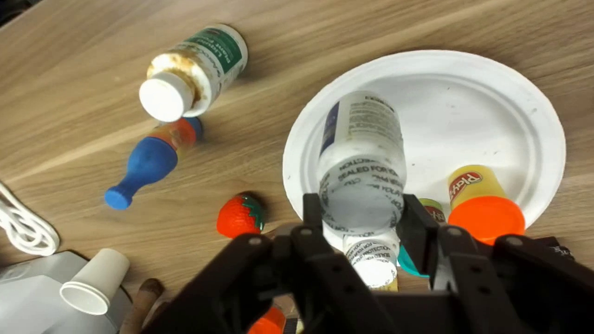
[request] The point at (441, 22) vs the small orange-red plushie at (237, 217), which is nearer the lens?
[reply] point at (441, 22)
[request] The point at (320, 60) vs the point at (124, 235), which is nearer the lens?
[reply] point at (320, 60)
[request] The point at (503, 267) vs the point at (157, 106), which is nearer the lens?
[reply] point at (503, 267)
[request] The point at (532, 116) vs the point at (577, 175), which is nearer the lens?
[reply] point at (532, 116)
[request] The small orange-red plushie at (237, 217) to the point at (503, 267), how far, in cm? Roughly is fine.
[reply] 25
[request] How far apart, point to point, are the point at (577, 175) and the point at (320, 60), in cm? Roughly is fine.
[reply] 23
